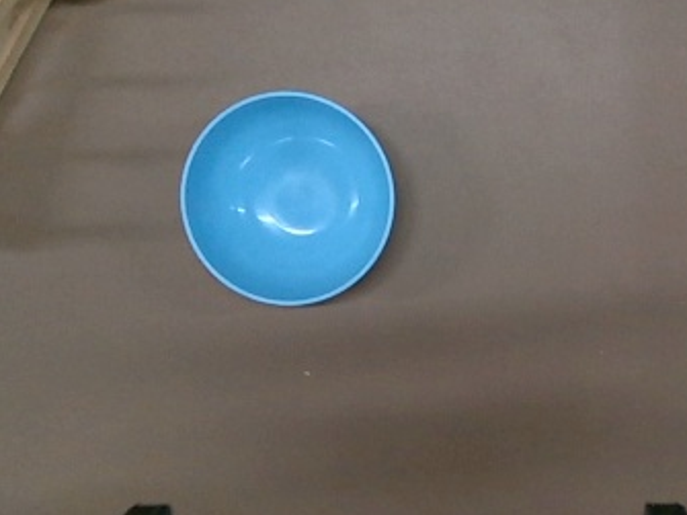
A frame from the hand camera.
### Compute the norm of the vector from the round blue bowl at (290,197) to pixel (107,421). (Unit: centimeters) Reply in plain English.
Best guess: 20.8 cm.

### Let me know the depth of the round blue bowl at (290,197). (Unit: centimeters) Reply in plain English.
Maybe 54.6 cm.

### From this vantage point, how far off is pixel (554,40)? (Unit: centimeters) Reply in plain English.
That's 52.1 cm.

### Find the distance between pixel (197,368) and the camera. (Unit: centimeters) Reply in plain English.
Around 58.1 cm.

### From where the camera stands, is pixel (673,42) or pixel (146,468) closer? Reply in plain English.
Closer: pixel (673,42)

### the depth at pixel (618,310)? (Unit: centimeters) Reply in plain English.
The depth is 53.3 cm.

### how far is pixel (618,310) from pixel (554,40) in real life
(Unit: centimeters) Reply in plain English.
I'd say 19.2 cm.

